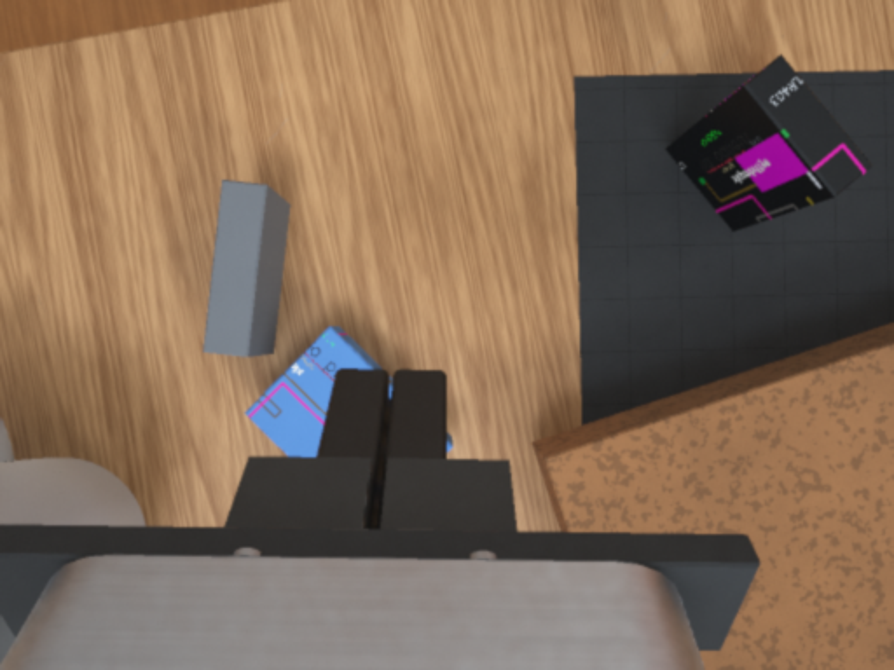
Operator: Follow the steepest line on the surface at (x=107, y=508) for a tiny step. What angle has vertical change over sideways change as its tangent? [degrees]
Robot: 83°.
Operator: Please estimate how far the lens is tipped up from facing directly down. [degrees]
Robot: 1°.
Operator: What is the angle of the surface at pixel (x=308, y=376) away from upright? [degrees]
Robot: 90°.
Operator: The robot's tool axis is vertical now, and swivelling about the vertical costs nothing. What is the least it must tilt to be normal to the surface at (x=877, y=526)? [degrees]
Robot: 0°.
